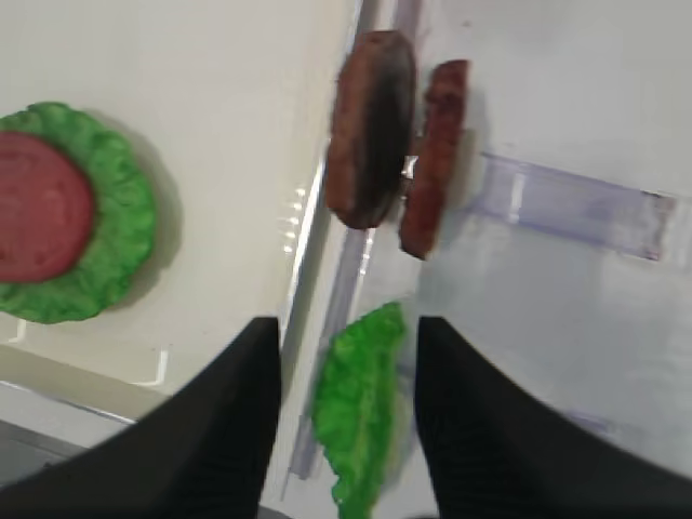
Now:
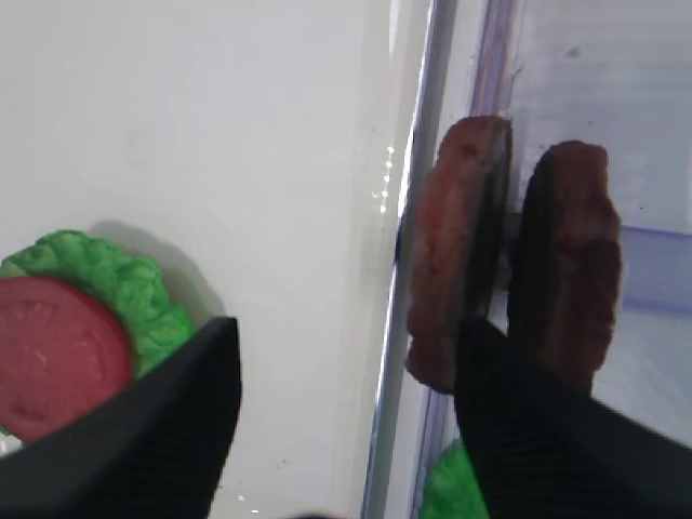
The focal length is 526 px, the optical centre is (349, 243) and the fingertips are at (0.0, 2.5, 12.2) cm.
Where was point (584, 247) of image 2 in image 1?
[441, 96]
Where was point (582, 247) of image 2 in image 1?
[440, 96]
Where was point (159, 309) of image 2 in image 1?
[126, 174]
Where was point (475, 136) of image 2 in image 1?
[381, 36]
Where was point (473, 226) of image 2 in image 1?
[373, 87]
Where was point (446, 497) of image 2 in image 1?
[344, 362]
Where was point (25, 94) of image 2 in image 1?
out of view
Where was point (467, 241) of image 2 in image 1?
[370, 93]
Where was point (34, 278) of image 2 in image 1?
[20, 135]
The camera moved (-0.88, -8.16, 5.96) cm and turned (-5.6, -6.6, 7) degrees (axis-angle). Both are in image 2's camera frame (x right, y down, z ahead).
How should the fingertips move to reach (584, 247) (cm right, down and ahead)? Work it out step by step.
In image 1: (441, 96)
Lens distortion: small
Without the rotation = (441, 96) rotated by (5.6, 6.6, -7) degrees = (486, 19)
Disparity in y = 19 - 247 = -228 px
Pixels from centre = 19 - 243 = -224 px
Depth = (focal length · move down - pixels from centre · move ahead) / disparity = (526 · (-8.16) - (-224) · 5.96) / (-228) = (-4292.16 - (-1335.04)) / (-228) = -2957.12 / (-228) = 13.0 cm
Right of the camera = (x - centre x) · depth / focal length = (584 - 349) · 13.0 / 526 = 5.8 cm
Down from the camera = (y - centre y) · depth / focal length = (247 - 243) · 13.0 / 526 = 0.1 cm
Offset = (right, down, depth) - fingertips = (5.8, 0.1, 13.0) - (0.0, 2.5, 12.2) = (5.8, -2.4, 0.8) cm
Between the fingers? no
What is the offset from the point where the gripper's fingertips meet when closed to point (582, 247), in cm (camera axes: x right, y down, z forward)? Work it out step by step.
In image 1: (440, 96)
Lens distortion: small
Without the rotation = (440, 96) rotated by (5.6, 6.6, -7) degrees = (485, 20)
Disparity in y = 20 - 247 = -227 px
Pixels from centre = 20 - 243 = -223 px
Depth = (focal length · move down - pixels from centre · move ahead) / disparity = (526 · (-8.16) - (-223) · 5.96) / (-227) = (-4292.16 - (-1329.08)) / (-227) = -2963.08 / (-227) = 13.1 cm
Right of the camera = (x - centre x) · depth / focal length = (582 - 349) · 13.1 / 526 = 5.8 cm
Down from the camera = (y - centre y) · depth / focal length = (247 - 243) · 13.1 / 526 = 0.1 cm
Offset = (right, down, depth) - fingertips = (5.8, 0.1, 13.1) - (0.0, 2.5, 12.2) = (5.8, -2.4, 0.9) cm
Between the fingers? no
